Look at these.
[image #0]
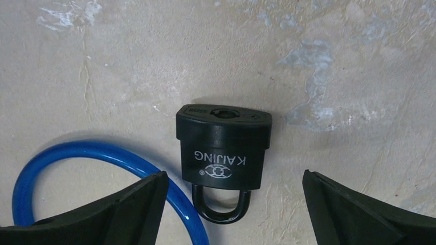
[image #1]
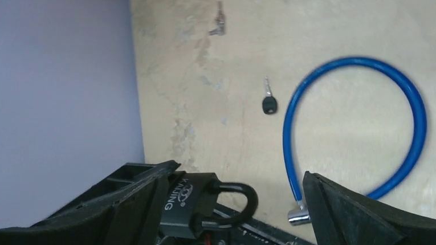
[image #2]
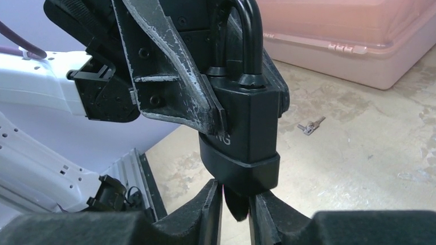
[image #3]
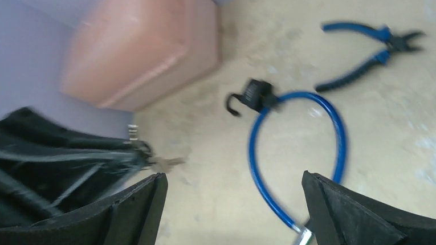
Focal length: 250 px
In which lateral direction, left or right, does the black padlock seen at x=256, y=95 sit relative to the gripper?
Right!
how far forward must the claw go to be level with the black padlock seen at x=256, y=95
29.4 cm forward.
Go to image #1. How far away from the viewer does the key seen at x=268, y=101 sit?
Roughly 39.9 cm.
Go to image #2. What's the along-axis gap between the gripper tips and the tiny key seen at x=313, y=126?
Something like 31.7 cm.
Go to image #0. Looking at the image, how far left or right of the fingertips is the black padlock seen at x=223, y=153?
About 0.6 cm to the left.
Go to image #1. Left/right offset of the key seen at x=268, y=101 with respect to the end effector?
Something like 5.3 cm to the right.
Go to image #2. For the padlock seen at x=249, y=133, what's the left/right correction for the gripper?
Roughly 0.7 cm to the right for the padlock seen at x=249, y=133.
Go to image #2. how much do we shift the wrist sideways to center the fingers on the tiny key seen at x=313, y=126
Roughly 16.8 cm to the right for the tiny key seen at x=313, y=126.
